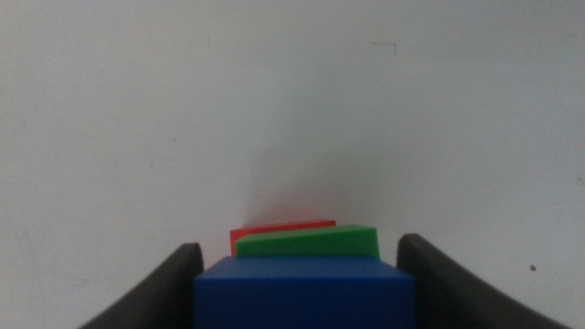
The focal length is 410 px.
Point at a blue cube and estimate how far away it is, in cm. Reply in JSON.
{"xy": [259, 292], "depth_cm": 10.5}
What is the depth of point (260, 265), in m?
0.140
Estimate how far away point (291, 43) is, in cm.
25.7
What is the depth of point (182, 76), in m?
0.255
